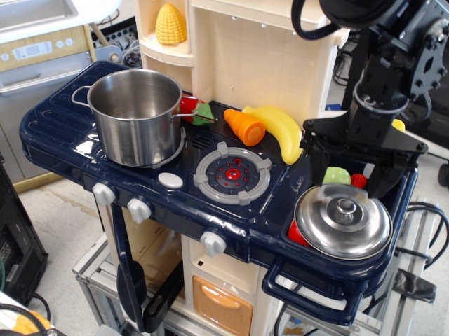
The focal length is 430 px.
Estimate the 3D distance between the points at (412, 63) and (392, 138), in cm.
8.0
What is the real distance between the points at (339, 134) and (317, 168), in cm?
4.1
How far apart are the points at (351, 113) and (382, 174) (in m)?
0.069
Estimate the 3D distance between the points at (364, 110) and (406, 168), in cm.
7.6
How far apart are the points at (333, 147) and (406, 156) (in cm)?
6.0
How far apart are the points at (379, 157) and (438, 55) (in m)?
0.109
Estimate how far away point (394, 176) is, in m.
0.367
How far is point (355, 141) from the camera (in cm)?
35.2
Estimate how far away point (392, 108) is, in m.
0.315
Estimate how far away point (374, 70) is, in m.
0.304
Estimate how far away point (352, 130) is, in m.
0.344
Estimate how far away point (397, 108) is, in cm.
31.5
